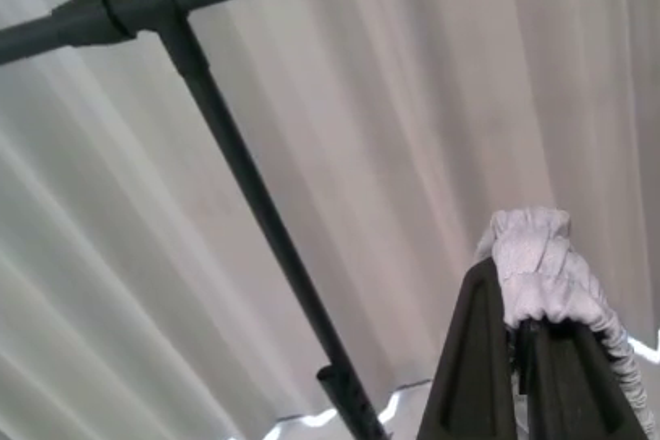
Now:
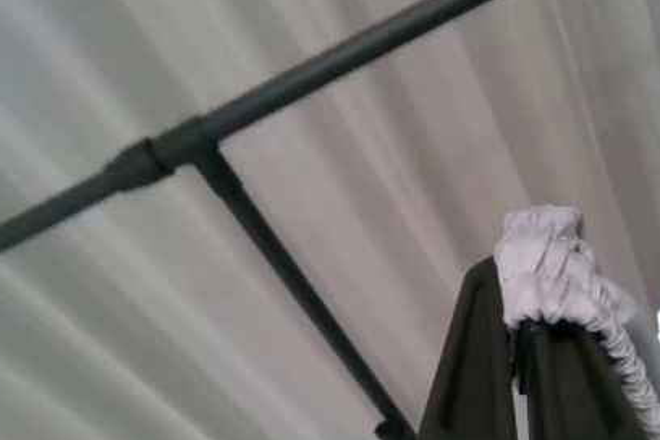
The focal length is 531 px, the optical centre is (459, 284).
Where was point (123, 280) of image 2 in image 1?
[122, 176]
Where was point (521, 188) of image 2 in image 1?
[545, 167]
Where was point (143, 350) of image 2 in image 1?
[130, 251]
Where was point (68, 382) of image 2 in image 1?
[50, 267]
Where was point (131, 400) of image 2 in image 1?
[110, 299]
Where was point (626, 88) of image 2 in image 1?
out of view
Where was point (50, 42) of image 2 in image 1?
out of view
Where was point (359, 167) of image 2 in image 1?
[382, 110]
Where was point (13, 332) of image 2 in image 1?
[3, 204]
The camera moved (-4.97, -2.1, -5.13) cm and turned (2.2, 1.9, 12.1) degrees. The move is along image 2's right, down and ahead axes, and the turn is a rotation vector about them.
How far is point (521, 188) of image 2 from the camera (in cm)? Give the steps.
Same point in image 1: (545, 167)
Lens distortion: small
Corrected for the turn = (545, 167) rotated by (-2.2, -1.9, -12.1) degrees = (503, 175)
Shift in x = 503 - 521 = -18 px
Pixels from centre = 503 - 459 = 44 px
Depth = (focal length × move right - pixels from centre × move ahead) / shift = (531 × (-4.97) - 44 × (-5.13)) / (-18) = (-2639.07 - (-225.72)) / (-18) = -2413.35 / (-18) = 134.1 cm
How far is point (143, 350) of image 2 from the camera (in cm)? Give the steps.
Same point in image 1: (130, 251)
Lens distortion: small
Corrected for the turn = (130, 251) rotated by (-2.2, -1.9, -12.1) degrees = (107, 344)
Shift in x = 107 - 143 = -36 px
Pixels from centre = 107 - 459 = -352 px
Depth = (focal length × move right - pixels from centre × move ahead) / shift = (531 × (-4.97) - (-352) × (-5.13)) / (-36) = (-2639.07 - 1805.76) / (-36) = -4444.83 / (-36) = 123.5 cm
